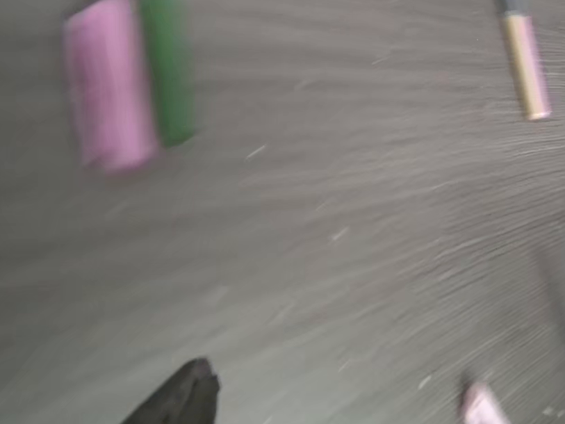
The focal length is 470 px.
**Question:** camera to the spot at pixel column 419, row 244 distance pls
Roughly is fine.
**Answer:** 25 centimeters

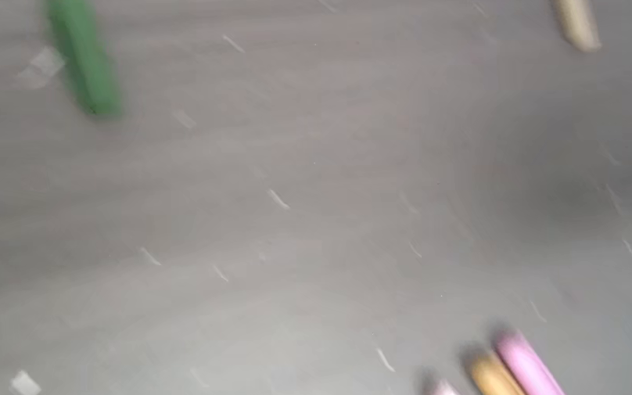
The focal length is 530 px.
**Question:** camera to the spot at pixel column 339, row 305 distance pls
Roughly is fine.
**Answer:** 25 centimeters

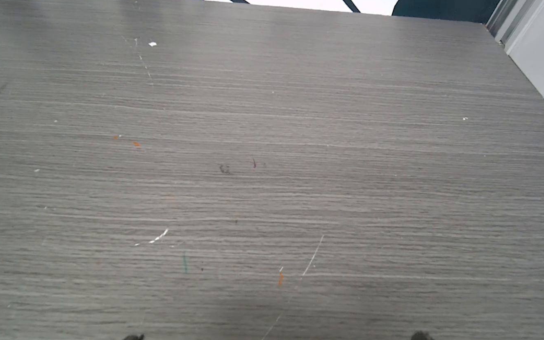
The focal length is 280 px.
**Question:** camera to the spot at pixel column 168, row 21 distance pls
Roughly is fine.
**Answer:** 33 centimeters

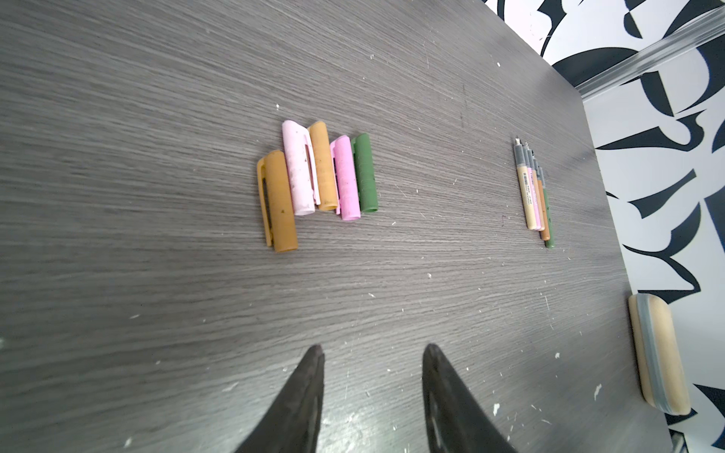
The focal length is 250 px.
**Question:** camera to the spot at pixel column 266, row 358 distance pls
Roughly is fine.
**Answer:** 14 centimeters

